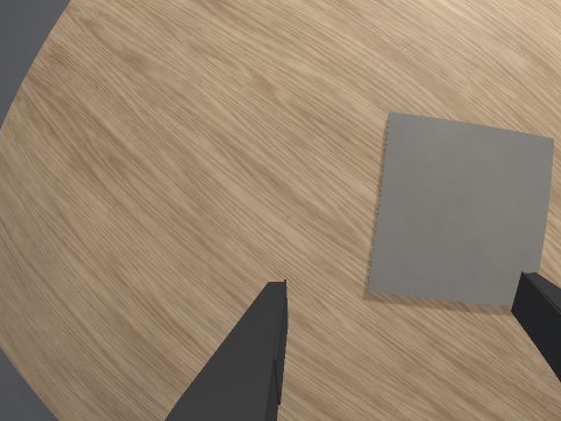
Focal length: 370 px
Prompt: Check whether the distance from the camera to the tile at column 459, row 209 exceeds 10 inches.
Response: no

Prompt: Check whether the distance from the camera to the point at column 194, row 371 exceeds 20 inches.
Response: no

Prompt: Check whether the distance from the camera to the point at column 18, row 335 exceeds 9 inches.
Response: yes

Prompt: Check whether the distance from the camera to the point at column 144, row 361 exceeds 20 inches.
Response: no

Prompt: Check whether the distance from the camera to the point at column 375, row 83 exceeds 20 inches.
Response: no

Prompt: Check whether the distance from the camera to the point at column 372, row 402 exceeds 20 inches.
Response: no

